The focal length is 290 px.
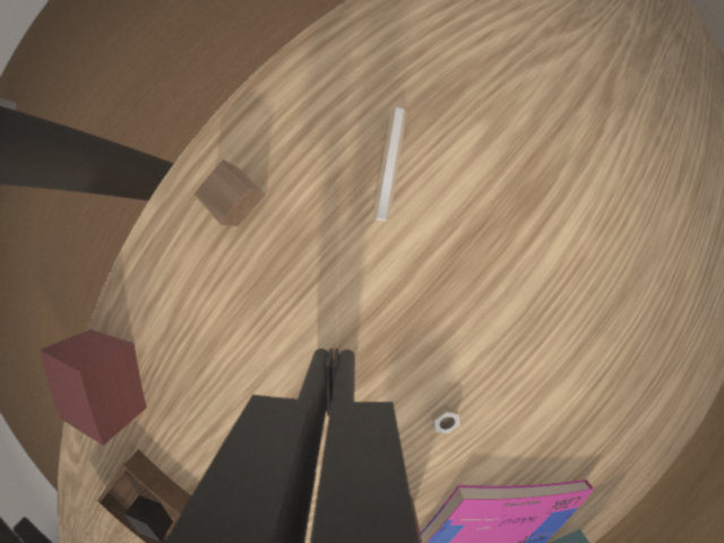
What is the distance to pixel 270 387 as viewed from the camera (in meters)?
0.132

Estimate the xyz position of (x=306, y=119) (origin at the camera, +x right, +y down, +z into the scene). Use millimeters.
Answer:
(-25, -69, 117)

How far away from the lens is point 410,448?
0.448ft

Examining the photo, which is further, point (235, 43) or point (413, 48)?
point (235, 43)

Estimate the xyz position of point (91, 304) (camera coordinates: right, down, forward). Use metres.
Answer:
(-1.380, 0.170, 1.016)

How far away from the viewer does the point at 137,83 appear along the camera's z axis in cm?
89.0

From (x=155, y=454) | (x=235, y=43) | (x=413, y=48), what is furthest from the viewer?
(x=235, y=43)

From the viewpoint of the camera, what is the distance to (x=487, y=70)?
4.47 inches

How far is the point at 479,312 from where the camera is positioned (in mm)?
128

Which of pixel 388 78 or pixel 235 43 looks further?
pixel 235 43

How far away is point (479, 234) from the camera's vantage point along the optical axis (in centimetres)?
12.3

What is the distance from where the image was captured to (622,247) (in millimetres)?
124

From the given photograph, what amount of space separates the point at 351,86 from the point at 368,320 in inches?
4.26

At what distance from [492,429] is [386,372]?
7.5 centimetres

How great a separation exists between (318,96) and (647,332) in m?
0.254

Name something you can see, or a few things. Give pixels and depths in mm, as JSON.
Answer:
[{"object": "cube", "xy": [94, 382], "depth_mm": 93}, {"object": "nut", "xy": [448, 423], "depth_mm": 132}, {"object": "tray", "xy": [135, 490], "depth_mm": 143}, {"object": "block", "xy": [229, 194], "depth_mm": 102}]

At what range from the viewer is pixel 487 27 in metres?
0.110
